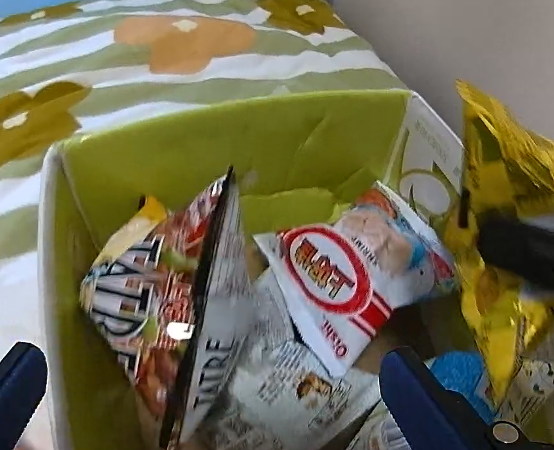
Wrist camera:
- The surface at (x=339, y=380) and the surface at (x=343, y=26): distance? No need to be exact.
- 107 cm.
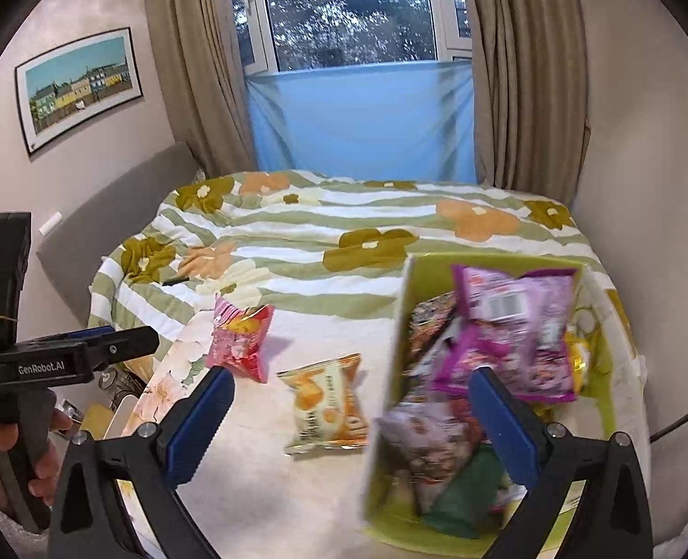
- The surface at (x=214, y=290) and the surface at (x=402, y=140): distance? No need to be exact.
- 116 cm.
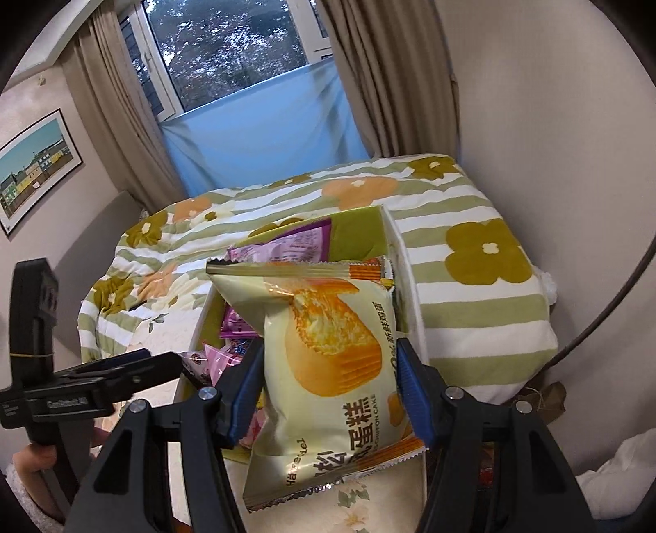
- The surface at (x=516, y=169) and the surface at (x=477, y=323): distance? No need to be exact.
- 63 cm.
